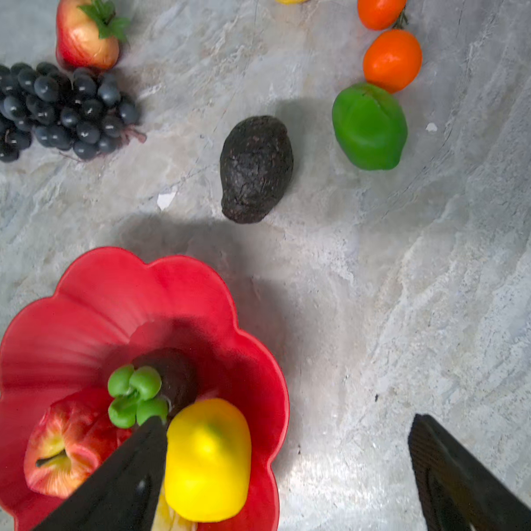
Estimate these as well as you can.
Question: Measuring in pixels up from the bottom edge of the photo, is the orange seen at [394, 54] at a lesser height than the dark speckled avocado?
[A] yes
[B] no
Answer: [B] no

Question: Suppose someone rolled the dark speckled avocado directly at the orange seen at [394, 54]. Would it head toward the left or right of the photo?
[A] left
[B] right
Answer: [B] right

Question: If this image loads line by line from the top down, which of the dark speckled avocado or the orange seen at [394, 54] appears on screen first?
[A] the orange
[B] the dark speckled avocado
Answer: [A] the orange

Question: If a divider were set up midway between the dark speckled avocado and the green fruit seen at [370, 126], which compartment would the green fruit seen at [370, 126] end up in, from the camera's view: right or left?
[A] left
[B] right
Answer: [B] right

